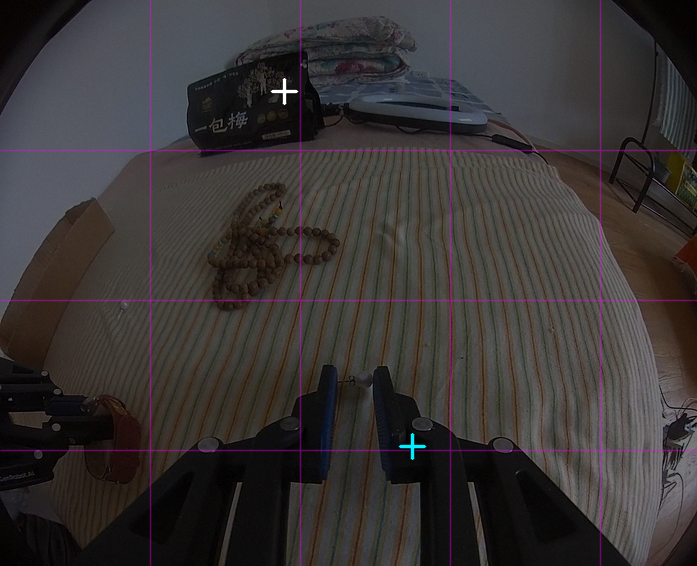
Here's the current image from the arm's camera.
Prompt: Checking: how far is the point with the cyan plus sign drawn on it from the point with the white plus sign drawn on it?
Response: 17.0 inches.

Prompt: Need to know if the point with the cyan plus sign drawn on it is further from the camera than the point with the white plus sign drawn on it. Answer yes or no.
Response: No.

